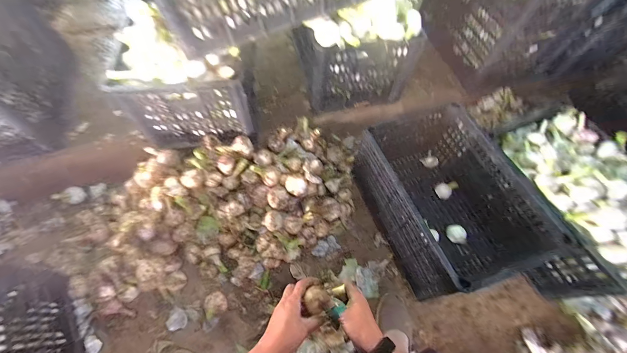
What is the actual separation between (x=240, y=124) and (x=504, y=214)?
73.6cm

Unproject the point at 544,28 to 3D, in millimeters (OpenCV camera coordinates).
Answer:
(683, -437, 784)

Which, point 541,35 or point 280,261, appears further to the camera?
point 541,35

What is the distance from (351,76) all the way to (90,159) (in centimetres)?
81.6

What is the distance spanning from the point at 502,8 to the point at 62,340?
1393 mm

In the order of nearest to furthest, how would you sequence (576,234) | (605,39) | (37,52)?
(576,234) → (605,39) → (37,52)

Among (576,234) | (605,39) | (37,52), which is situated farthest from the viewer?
(37,52)

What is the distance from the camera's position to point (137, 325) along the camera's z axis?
657 mm

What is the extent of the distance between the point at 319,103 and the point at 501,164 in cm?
51.1

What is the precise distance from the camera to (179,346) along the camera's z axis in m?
0.638

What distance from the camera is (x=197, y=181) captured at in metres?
0.666

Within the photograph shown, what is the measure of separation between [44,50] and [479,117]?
4.586 ft

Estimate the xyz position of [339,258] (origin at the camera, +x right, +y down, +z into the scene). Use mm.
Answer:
(74, 228, 743)

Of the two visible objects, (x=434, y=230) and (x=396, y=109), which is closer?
(x=434, y=230)

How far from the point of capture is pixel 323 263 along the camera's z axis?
2.403 ft

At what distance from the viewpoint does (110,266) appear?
63.9 cm

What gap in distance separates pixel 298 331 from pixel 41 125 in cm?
83.0

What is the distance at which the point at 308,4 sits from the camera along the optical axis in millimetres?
591

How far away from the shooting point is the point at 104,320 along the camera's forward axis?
634 mm

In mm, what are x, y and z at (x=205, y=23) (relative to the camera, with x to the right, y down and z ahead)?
(-221, -313, 544)

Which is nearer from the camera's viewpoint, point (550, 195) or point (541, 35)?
point (550, 195)

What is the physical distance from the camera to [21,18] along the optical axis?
28.88 inches

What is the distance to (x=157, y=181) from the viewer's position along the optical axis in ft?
2.275
